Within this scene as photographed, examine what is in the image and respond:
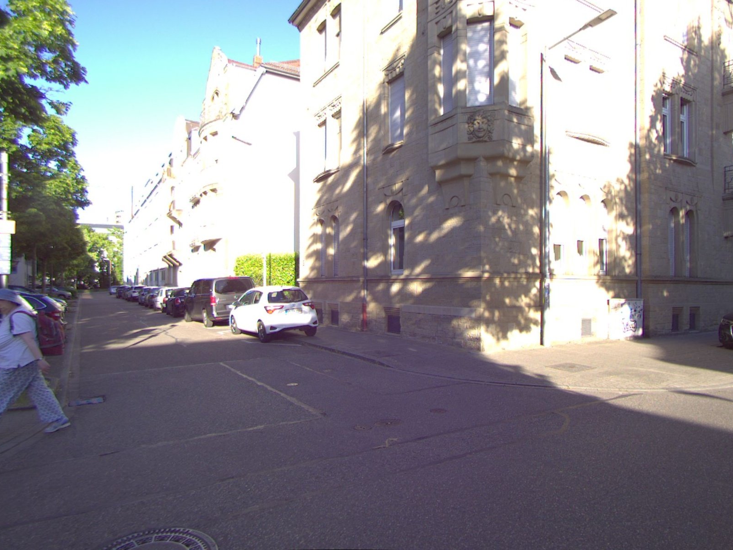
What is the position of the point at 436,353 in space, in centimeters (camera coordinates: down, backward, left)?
(161, -972, -149)

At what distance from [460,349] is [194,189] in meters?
31.1

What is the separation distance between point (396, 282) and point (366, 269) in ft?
5.39

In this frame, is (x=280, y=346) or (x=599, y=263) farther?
(x=599, y=263)

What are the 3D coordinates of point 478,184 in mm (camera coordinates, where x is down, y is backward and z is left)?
(-1973, -10382, -2509)

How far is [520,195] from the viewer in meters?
11.2

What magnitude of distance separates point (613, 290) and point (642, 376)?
6087 mm

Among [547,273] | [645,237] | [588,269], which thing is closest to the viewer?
[547,273]

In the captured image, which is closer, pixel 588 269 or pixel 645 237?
pixel 588 269

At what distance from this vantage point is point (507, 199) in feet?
35.9

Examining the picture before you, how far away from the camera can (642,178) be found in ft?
45.0

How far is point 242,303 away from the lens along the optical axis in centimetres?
1365

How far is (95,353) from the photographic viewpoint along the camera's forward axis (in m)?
10.4

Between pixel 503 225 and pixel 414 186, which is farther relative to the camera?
pixel 414 186

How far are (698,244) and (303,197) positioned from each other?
45.4 ft

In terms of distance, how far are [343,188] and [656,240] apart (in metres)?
9.78

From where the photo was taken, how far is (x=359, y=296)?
14.3 metres

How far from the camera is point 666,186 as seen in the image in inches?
570

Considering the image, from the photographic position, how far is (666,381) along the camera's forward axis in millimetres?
7622

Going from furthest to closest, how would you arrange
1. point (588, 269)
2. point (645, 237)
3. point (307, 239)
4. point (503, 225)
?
1. point (307, 239)
2. point (645, 237)
3. point (588, 269)
4. point (503, 225)

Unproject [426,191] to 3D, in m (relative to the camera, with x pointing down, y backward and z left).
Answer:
(-2.07, -11.84, -1.54)

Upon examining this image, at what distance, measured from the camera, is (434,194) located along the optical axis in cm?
1161

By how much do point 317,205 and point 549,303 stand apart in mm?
8693
